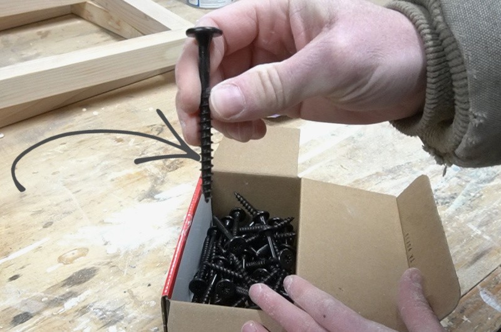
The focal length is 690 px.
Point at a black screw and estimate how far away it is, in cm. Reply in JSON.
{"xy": [205, 109], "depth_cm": 34.0}
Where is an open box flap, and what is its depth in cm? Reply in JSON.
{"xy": [429, 246], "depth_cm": 38.1}
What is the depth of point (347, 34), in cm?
33.9
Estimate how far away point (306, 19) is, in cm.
36.9
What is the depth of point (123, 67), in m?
0.57
